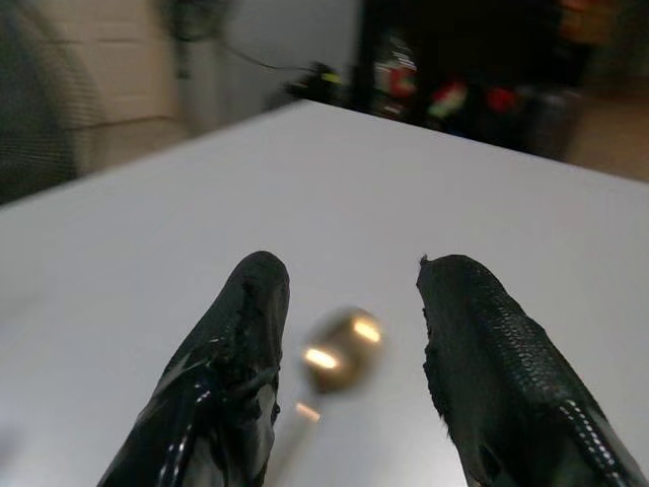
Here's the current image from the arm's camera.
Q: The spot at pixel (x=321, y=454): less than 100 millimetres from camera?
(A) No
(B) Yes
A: (A)
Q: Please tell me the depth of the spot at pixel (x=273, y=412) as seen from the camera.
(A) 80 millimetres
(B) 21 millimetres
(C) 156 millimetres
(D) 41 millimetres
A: (A)
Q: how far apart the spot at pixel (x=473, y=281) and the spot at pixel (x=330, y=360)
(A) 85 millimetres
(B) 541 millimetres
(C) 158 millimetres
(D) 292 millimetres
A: (C)
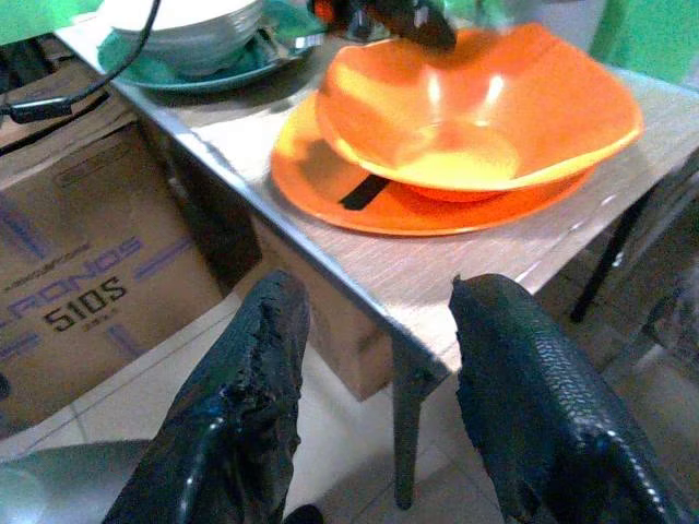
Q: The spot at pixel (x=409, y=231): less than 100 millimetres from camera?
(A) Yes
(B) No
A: (B)
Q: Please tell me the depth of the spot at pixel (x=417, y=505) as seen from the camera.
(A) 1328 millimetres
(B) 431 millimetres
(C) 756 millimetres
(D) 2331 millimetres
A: (C)
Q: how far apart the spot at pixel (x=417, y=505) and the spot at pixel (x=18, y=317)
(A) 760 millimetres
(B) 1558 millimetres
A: (A)
